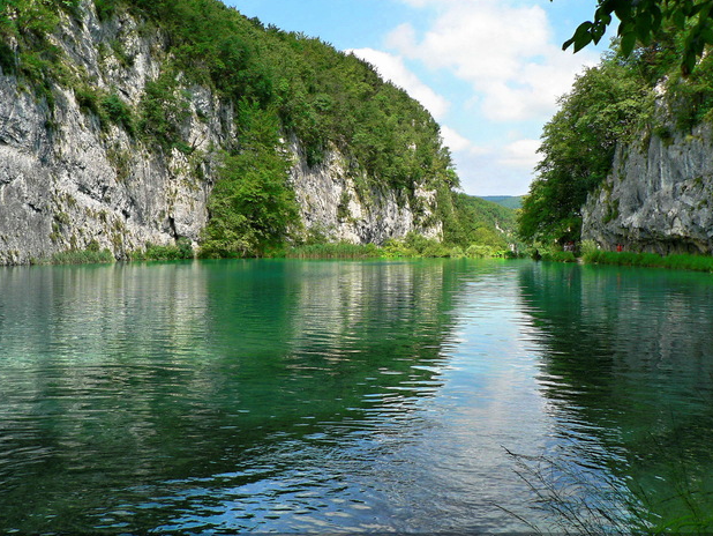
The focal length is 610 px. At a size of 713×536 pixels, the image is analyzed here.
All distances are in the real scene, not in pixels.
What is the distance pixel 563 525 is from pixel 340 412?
3429 mm

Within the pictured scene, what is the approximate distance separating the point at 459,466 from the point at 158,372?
5.71 metres

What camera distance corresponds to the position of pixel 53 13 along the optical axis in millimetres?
46969

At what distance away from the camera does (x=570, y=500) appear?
4.77 meters

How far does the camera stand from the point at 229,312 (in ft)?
56.7

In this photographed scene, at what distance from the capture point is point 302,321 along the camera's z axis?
15.6 meters

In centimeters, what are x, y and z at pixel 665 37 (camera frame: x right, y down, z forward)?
(2640, -1968, 5238)

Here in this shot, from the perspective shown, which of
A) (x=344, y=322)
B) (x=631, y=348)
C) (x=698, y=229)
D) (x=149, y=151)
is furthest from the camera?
(x=149, y=151)

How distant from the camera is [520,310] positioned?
1892cm

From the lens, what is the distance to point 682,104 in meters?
43.4

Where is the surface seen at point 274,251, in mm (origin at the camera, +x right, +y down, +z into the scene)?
(-10556, -2134, 78482)

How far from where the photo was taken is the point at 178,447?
6.05 m

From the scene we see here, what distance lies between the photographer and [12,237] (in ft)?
134

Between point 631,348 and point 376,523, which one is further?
point 631,348

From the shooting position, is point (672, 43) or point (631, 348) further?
point (672, 43)

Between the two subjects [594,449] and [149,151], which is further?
[149,151]

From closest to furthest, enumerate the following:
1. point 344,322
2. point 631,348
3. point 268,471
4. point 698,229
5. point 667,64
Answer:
point 268,471 < point 631,348 < point 344,322 < point 698,229 < point 667,64

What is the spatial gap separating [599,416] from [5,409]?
7129mm

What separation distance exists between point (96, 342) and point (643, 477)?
1021 centimetres

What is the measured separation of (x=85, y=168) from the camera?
5076cm

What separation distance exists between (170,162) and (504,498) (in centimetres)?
6562

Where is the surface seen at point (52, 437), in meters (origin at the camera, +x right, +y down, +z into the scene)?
(-3.16, 1.76, 6.38)

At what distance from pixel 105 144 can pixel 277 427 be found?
53.5 metres
